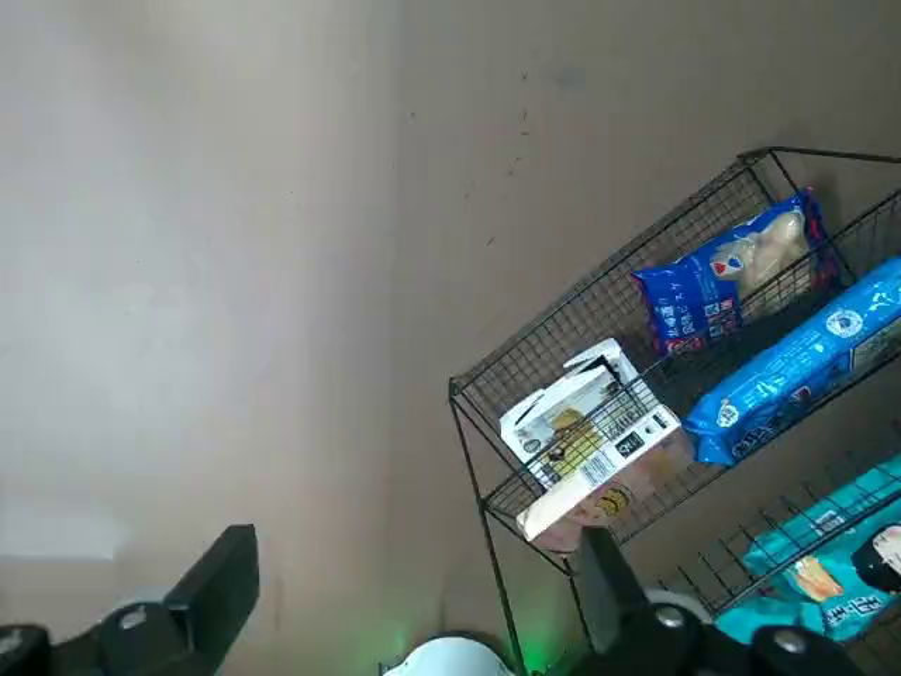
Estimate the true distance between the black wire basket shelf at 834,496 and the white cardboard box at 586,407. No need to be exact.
The actual distance between the black wire basket shelf at 834,496 and the white cardboard box at 586,407 is close to 12 inches.

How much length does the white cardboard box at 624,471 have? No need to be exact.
The overall length of the white cardboard box at 624,471 works out to 6 inches.

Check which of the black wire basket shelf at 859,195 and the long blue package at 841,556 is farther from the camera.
For the black wire basket shelf at 859,195 versus the long blue package at 841,556, the deeper object is the black wire basket shelf.

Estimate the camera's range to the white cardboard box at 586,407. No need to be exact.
The distance between the lens and the white cardboard box at 586,407 is 22 inches.

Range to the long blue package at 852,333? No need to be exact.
The range from the camera to the long blue package at 852,333 is 16 inches.

